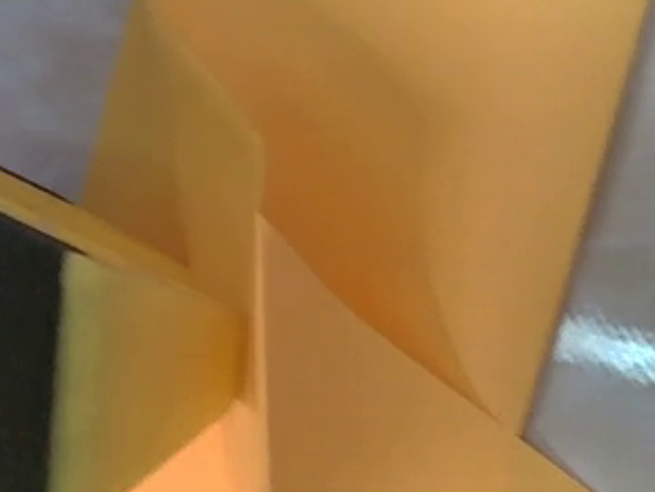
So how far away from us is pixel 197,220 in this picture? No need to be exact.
6 inches
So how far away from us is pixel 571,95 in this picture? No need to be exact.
5 inches
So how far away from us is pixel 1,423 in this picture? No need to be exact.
3 inches
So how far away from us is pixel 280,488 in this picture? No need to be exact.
6 inches
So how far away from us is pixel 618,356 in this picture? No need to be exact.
5 inches
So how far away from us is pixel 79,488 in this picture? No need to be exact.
3 inches
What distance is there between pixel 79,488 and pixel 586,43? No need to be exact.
4 inches
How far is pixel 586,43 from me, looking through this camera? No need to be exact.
5 inches
